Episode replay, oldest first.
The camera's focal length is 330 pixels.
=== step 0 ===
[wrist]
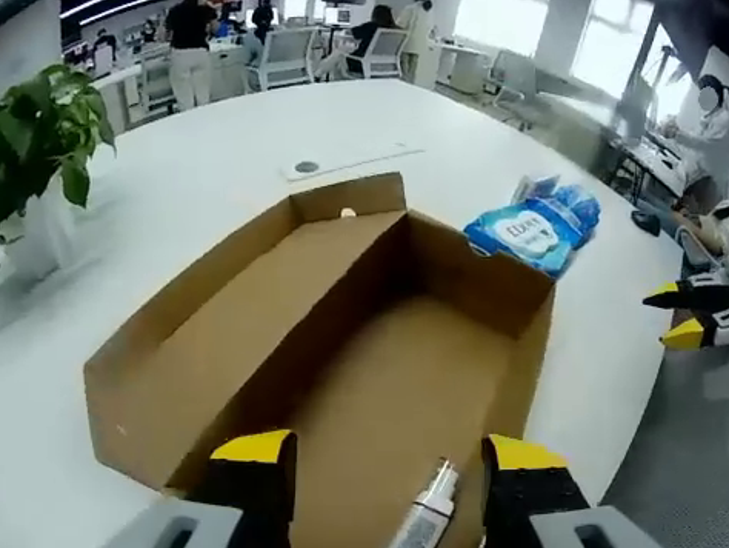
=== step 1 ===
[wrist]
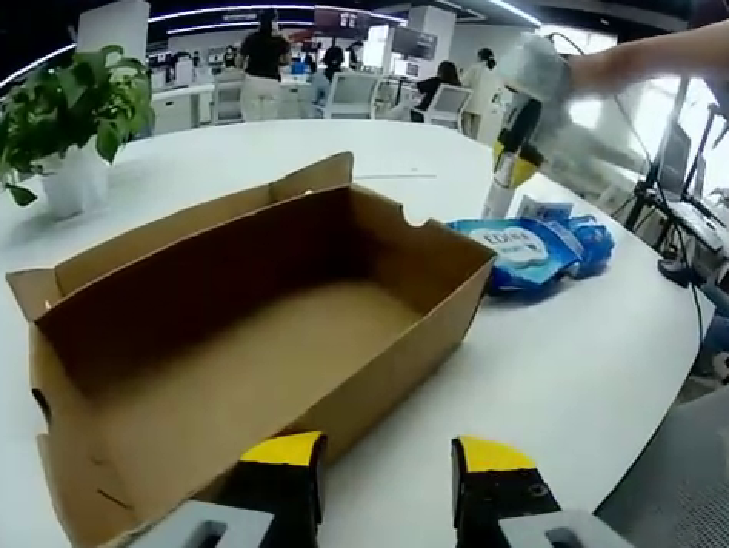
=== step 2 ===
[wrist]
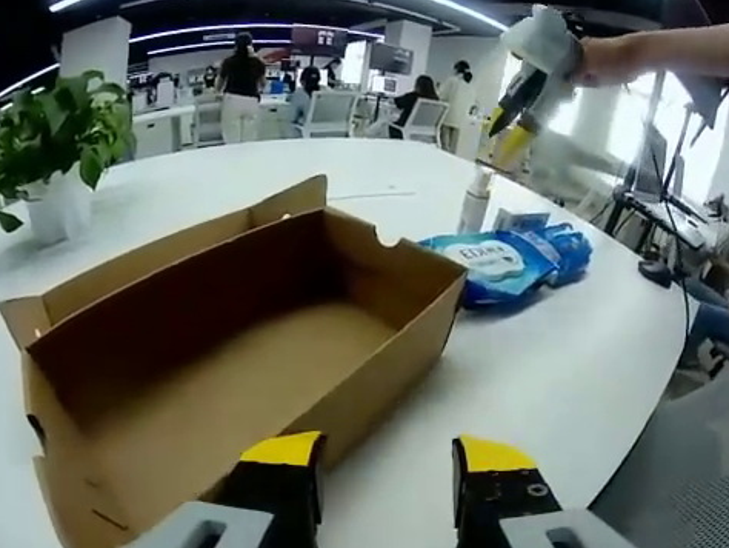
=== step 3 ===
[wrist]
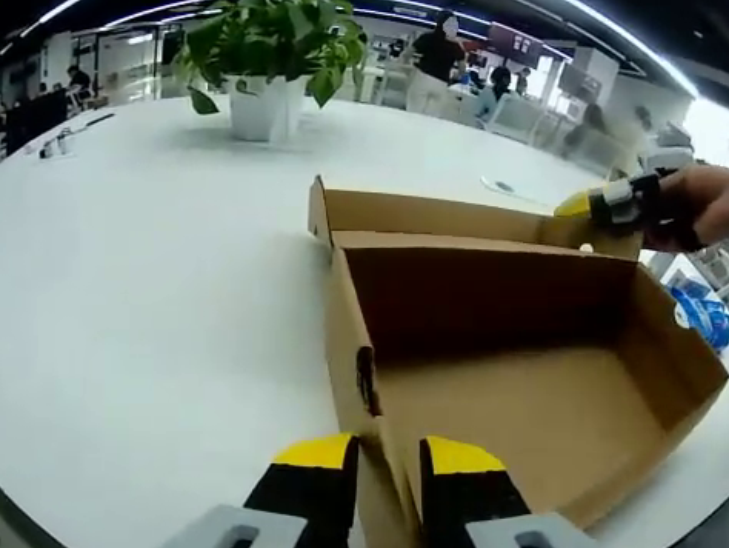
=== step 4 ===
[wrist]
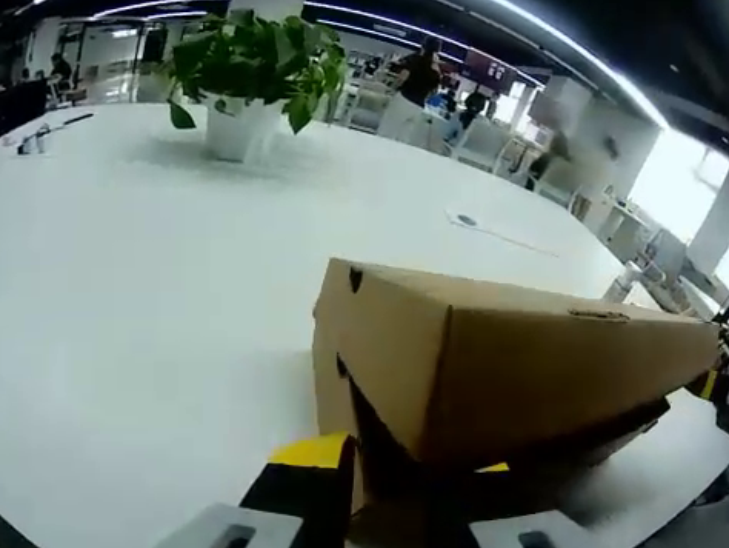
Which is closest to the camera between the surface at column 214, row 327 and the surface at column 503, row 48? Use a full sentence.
Comparing the surface at column 214, row 327 and the surface at column 503, row 48, the smaller distance from the camera belongs to the surface at column 214, row 327.

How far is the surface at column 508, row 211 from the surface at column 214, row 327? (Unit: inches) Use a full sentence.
The distance of the surface at column 508, row 211 from the surface at column 214, row 327 is about 29.5 in.

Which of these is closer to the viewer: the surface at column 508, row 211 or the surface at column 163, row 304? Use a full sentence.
Between the surface at column 508, row 211 and the surface at column 163, row 304, the one more in the foreground is the surface at column 163, row 304.

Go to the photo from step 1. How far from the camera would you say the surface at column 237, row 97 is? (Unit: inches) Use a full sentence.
Seen from the camera, the surface at column 237, row 97 lies at a depth of 96.7 in.

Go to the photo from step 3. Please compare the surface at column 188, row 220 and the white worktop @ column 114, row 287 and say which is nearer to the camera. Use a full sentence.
For the surface at column 188, row 220 versus the white worktop @ column 114, row 287, closer to the camera is the white worktop @ column 114, row 287.

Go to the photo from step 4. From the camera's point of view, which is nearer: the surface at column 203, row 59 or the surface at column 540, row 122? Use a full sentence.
Measured from the camera, the closer of the surface at column 203, row 59 and the surface at column 540, row 122 is the surface at column 203, row 59.

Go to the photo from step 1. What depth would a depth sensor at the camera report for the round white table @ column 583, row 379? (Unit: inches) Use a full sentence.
The round white table @ column 583, row 379 has a depth from the camera of 9.5 in.

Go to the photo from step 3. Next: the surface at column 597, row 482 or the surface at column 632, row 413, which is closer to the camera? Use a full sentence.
Between the surface at column 597, row 482 and the surface at column 632, row 413, the one more in the foreground is the surface at column 597, row 482.

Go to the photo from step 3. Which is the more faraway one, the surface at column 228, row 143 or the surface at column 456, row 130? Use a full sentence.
Of the surface at column 228, row 143 and the surface at column 456, row 130, the one sitting further away is the surface at column 456, row 130.

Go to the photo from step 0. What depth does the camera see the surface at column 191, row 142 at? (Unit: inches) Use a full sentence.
The surface at column 191, row 142 appears at a camera distance of 23.7 in.

